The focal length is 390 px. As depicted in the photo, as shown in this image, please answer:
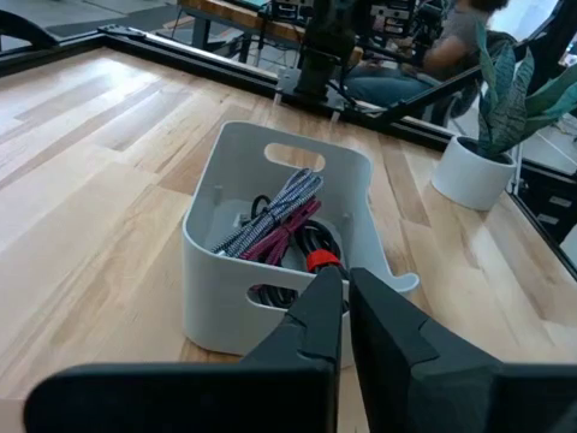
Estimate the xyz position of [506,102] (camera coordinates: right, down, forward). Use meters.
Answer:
(0.273, -0.142, 0.465)

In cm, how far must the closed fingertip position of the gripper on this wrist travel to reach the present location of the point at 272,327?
13.3

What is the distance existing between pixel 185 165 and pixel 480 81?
1.629 feet

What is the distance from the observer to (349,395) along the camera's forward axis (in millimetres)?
244

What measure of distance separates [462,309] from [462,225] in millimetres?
170

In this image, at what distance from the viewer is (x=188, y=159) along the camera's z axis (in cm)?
44.3

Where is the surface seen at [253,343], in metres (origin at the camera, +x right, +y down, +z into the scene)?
(-0.021, 0.077, 0.239)

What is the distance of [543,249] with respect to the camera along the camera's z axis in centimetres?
48.4

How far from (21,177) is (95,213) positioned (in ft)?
0.248

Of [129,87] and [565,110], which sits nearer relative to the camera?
[565,110]

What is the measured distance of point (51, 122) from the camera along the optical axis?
43.5 centimetres

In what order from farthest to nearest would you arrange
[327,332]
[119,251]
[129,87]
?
[129,87]
[119,251]
[327,332]

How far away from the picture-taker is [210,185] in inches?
13.10

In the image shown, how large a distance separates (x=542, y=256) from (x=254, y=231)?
1.259ft

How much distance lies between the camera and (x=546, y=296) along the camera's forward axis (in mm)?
393

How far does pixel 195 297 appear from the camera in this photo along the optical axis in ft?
0.742

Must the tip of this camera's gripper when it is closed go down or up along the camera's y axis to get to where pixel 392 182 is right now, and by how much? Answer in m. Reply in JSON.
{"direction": "up", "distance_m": 0.068}

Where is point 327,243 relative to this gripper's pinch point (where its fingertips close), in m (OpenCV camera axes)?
(0.017, 0.004, 0.238)

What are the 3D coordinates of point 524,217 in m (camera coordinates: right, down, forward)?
(0.355, 0.001, 0.557)

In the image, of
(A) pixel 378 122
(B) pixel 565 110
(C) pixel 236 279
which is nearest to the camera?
(C) pixel 236 279

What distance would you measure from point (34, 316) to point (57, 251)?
58 mm

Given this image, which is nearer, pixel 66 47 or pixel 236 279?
pixel 236 279

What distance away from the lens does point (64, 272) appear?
0.887 feet

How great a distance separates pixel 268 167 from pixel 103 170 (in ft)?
0.513

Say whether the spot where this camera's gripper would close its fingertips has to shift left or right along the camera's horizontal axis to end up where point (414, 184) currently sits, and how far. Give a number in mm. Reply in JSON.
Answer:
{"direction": "right", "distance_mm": 163}

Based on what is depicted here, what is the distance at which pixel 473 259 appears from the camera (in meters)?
0.420
